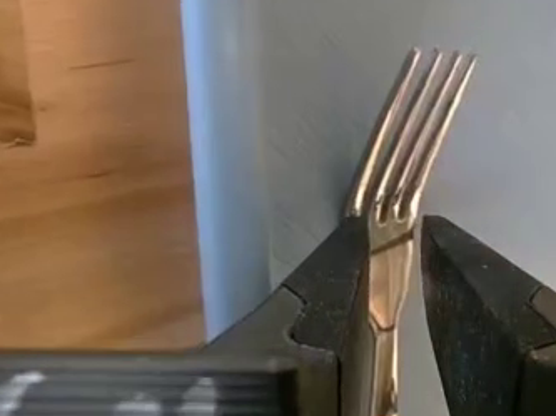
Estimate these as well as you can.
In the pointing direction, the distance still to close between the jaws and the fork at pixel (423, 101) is 3.6 cm.
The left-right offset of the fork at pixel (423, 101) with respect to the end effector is 0.8 cm right.
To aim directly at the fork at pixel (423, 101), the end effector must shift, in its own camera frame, up.
